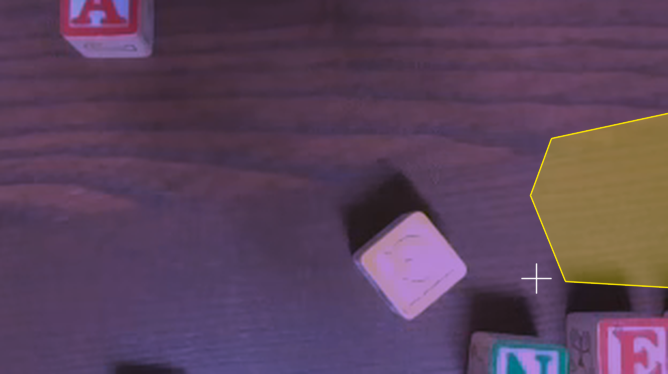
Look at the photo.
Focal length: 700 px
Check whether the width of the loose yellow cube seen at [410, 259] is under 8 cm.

Yep

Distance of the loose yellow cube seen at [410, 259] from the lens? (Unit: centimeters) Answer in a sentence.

The scene depth at the loose yellow cube seen at [410, 259] is 26.1 cm.

